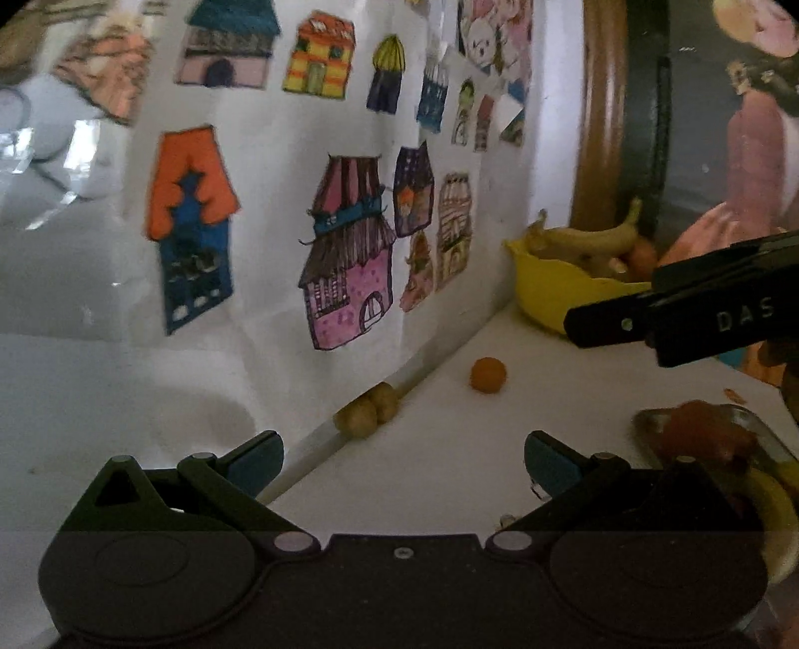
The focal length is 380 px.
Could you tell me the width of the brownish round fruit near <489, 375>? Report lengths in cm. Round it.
3 cm
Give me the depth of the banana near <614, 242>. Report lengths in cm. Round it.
40 cm
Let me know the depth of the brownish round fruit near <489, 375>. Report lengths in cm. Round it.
33 cm
